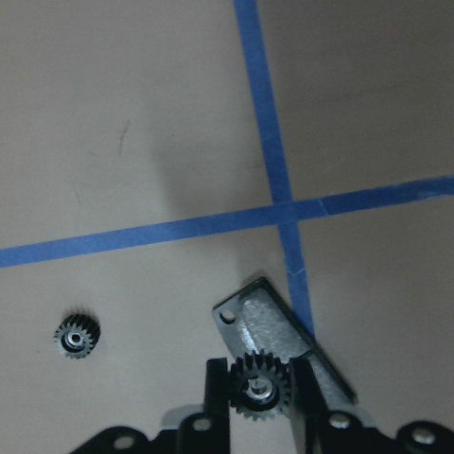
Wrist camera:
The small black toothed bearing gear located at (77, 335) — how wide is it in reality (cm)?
Just about 2.0 cm.

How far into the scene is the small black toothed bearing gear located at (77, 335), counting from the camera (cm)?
It's about 22.6 cm away.

